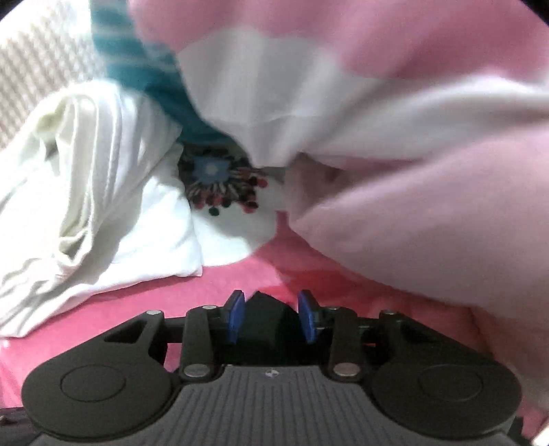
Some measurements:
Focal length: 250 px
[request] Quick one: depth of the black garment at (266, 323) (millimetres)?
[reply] 158
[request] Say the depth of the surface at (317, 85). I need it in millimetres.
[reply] 90
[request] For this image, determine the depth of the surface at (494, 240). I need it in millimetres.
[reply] 63
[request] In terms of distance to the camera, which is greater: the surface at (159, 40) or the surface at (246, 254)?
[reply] surface at (246, 254)
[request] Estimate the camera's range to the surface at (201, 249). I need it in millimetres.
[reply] 214
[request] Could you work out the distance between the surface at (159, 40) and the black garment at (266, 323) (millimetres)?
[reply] 189
